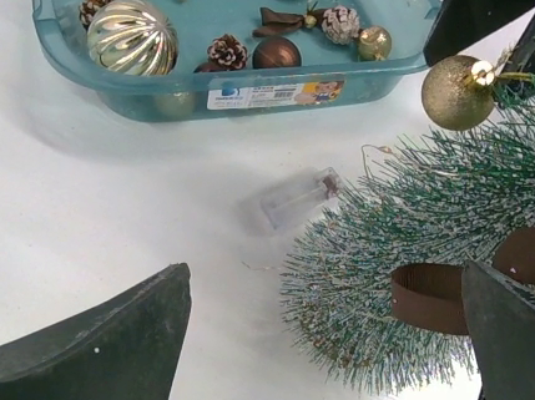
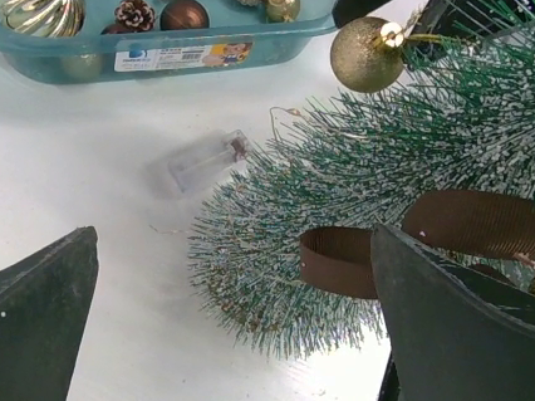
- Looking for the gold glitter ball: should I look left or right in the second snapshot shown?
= right
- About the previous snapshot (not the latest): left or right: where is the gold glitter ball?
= right
